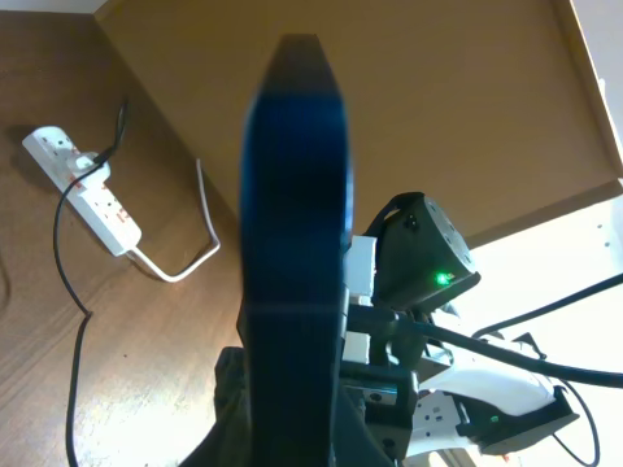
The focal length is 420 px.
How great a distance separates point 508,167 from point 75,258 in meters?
0.819

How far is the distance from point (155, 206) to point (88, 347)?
12.38 inches

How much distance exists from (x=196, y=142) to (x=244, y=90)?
6.67 inches

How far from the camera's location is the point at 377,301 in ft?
0.874

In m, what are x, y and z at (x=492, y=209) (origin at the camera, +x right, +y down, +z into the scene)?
(0.399, -0.053, 0.939)

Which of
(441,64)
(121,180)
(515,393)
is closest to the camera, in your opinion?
(515,393)

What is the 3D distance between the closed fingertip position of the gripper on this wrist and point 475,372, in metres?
0.302

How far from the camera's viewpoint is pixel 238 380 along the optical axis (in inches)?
7.98

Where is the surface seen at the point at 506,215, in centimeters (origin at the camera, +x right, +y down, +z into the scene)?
(43.2, -3.9, 94.4)

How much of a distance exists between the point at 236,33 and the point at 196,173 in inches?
12.30

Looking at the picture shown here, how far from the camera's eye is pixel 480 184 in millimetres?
914

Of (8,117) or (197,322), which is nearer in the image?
(8,117)

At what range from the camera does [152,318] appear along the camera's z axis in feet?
2.082

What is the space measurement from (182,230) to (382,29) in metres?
0.535

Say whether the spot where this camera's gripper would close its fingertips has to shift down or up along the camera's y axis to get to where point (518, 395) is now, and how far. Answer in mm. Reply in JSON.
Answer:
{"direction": "down", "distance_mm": 118}

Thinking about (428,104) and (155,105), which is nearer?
(428,104)

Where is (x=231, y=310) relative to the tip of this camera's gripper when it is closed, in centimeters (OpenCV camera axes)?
(-15.6, 12.0, 74.2)

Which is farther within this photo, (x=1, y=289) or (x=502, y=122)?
(x=502, y=122)

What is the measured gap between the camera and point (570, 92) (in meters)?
0.806

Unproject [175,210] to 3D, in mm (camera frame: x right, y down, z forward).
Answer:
(-267, -45, 822)

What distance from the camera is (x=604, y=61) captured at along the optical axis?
86.78 inches

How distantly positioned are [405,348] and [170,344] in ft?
1.534

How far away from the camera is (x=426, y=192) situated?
0.935 m

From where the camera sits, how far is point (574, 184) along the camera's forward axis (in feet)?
2.923

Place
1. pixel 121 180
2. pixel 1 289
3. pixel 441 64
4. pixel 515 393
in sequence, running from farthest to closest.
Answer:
pixel 441 64, pixel 121 180, pixel 1 289, pixel 515 393

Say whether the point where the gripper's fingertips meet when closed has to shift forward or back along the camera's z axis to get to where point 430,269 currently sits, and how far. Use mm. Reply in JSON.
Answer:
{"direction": "forward", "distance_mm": 152}

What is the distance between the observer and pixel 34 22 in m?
0.696
